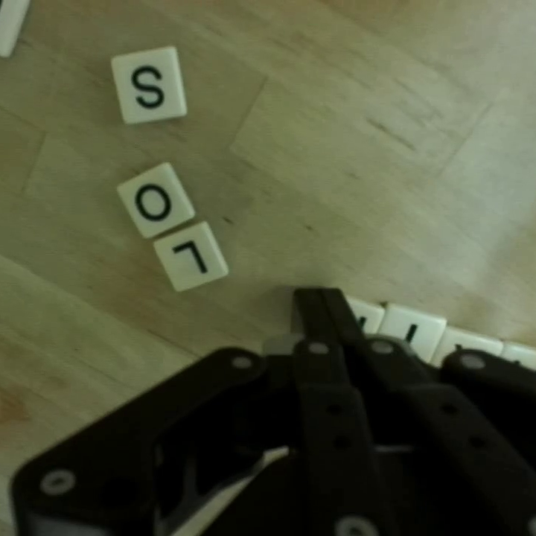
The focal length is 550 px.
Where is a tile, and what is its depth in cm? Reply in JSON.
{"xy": [147, 75], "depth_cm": 15.3}
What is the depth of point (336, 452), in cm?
8.5
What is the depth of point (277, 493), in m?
0.085
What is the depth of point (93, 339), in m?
0.194
